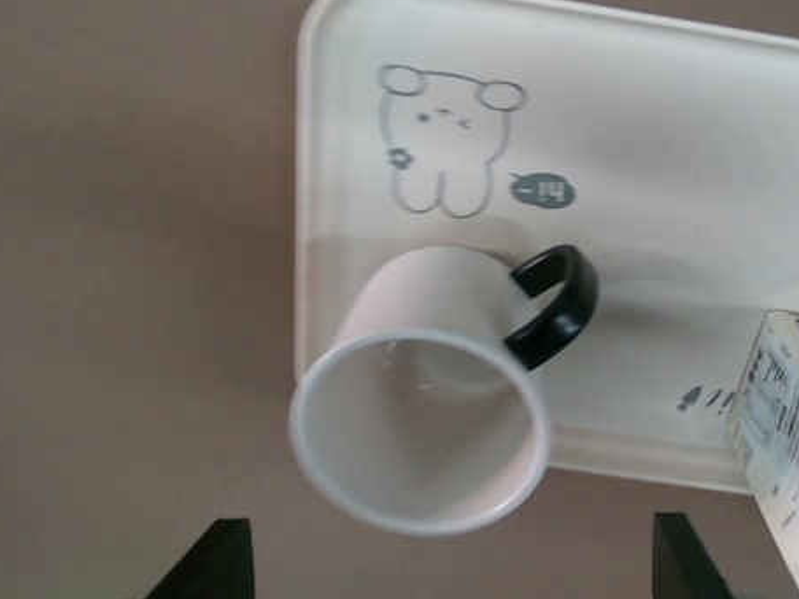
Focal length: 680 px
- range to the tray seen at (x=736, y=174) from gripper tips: 7.7 inches
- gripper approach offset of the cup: 5.6 inches
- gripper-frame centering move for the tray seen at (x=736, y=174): right: 4.3 inches; up: 3.7 inches
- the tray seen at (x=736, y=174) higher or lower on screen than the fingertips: higher
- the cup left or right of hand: left
